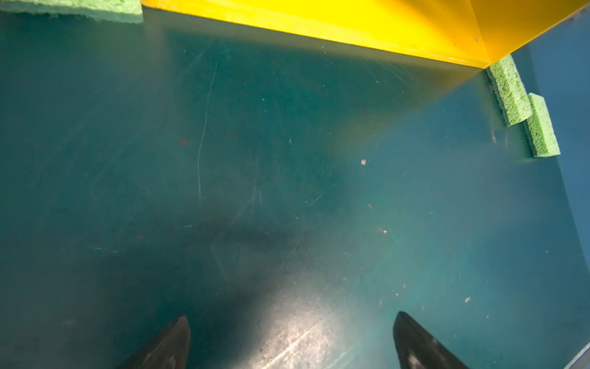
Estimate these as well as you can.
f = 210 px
[request] State whether the inner green sponge near (117, 10) appears left or right of the gripper.
[reply] Left, that's it.
[request] Advance the TCP 20 cm along its approach direction: would it remain short of the inner green sponge near (117, 10)? Answer yes or no.
[reply] No
[request] For the gripper to line up with the inner green sponge near (117, 10), what vertical move in the tool frame is needed?
[reply] That's 12.3 cm up, gripper frame.
